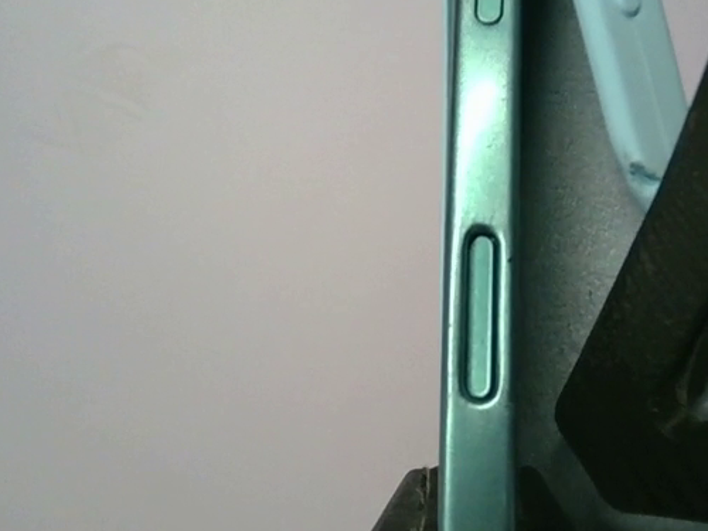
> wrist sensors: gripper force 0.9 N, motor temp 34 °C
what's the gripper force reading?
0.9 N
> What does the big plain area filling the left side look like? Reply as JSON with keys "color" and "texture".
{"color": "pale pinkish grey", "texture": "smooth"}
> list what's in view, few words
phone edge with buttons, dark angular part, pale curved-end piece, plain pale surface
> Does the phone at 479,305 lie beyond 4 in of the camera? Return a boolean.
False
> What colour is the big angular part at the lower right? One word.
black
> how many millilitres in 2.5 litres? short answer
2500 mL
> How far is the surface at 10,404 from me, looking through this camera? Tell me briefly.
About 17.8 in from the camera.
